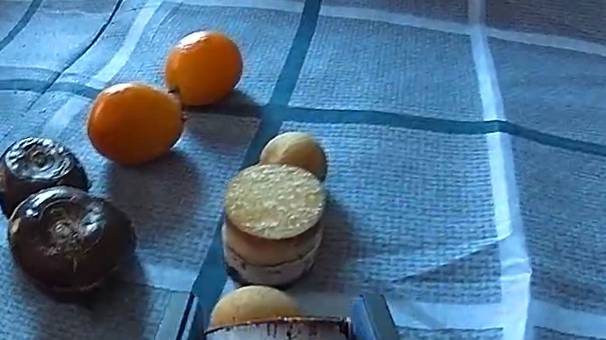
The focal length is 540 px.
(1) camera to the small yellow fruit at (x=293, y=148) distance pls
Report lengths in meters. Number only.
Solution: 0.199
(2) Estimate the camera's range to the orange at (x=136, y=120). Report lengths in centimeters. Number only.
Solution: 22.1
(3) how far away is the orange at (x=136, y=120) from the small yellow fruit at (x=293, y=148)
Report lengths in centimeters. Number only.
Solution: 6.9
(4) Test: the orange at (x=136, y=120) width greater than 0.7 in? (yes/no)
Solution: yes
